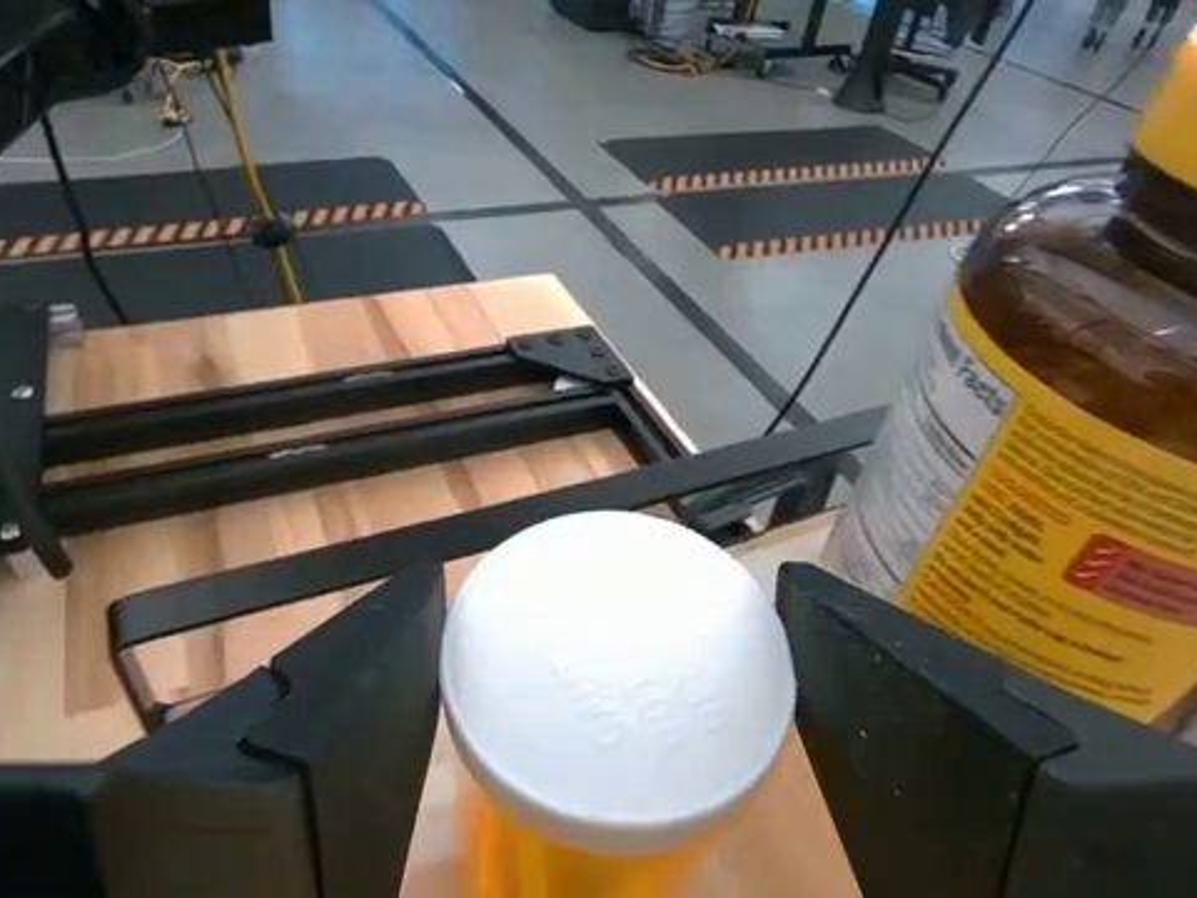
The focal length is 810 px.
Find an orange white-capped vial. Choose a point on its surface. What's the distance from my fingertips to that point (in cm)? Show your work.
Where the fingertips would meet: at (622, 590), depth ≈ 10.9 cm
Orange white-capped vial: at (612, 712), depth ≈ 9.4 cm
Forward = object depth - fingertip depth = 9.4 - 10.9 = -1.5 cm
Right of the fingertips ≈ -0.3 cm
Down from the fingertips ≈ 1.2 cm
Straight-line distance = sqrt(forward^2 + right^2 + down^2) = sqrt((-1.5)^2 + (-0.3)^2 + 1.2^2) = 1.9 cm
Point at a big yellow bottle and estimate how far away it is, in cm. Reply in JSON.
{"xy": [1148, 400], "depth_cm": 10.5}
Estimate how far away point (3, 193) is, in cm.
241.6
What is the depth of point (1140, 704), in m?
0.127
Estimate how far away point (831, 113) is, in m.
3.923
